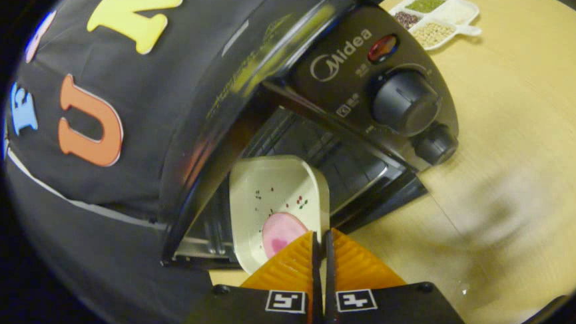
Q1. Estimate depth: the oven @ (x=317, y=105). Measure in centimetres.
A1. 8.5 centimetres

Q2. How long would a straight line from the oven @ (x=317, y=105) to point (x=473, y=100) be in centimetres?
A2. 22.0 centimetres

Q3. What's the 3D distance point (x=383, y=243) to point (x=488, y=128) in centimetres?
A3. 19.0 centimetres

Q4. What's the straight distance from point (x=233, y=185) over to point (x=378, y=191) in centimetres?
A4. 16.4 centimetres

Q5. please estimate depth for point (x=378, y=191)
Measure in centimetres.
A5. 20.0 centimetres

